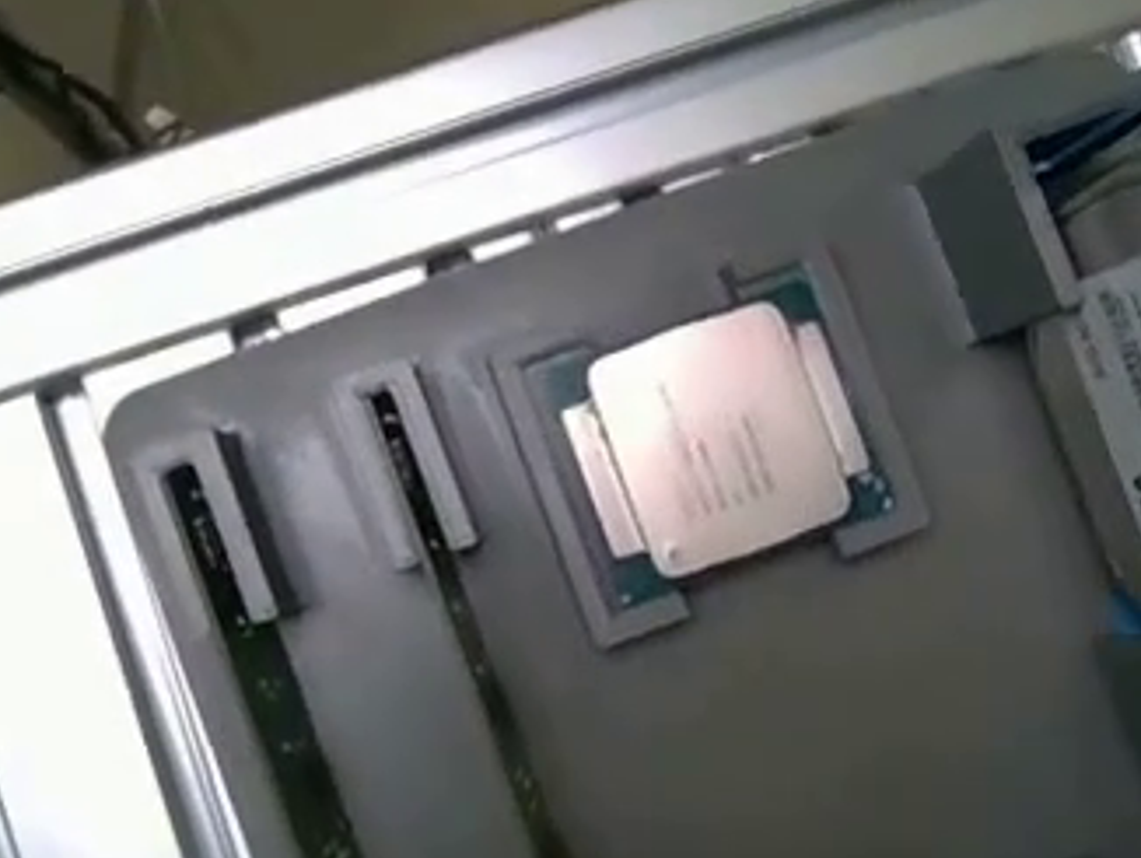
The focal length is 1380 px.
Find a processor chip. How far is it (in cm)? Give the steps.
Pixel: (729, 450)
Edge pixels: (687, 328), (769, 544)
Apparent size = √((769 - 687)² + (544 - 328)²) = 231 px
Actual size ≈ 4.1 cm
Distance = focal length × actual size / apparent size = 1380 × 4.1 / 231 = 24.5 cm
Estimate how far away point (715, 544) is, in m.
0.24
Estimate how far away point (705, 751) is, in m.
0.26
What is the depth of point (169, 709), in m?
0.27
